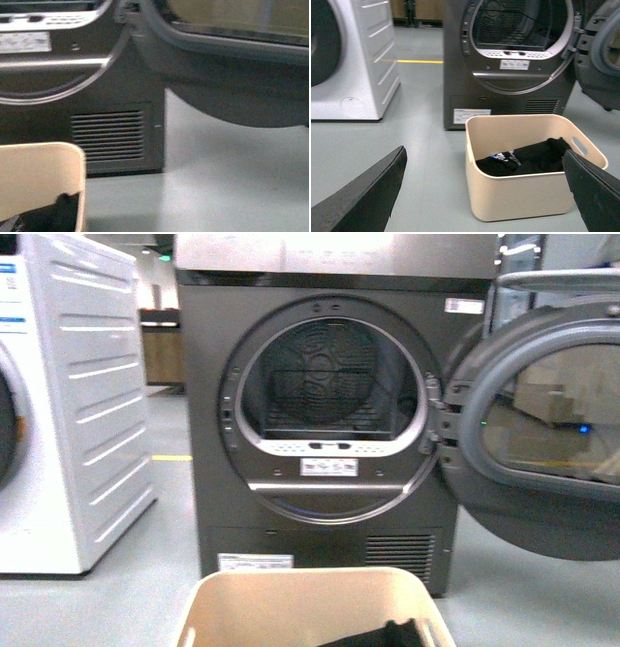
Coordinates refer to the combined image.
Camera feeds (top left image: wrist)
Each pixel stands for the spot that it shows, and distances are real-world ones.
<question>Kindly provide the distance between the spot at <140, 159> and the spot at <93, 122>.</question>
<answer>~0.153 metres</answer>
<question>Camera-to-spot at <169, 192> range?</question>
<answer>~0.936 metres</answer>
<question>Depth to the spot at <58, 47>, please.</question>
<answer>~0.845 metres</answer>
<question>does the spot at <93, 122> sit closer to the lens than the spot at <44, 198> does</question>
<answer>no</answer>
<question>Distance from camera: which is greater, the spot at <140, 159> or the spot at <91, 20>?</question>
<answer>the spot at <140, 159></answer>
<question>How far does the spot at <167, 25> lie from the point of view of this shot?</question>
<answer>~0.743 metres</answer>
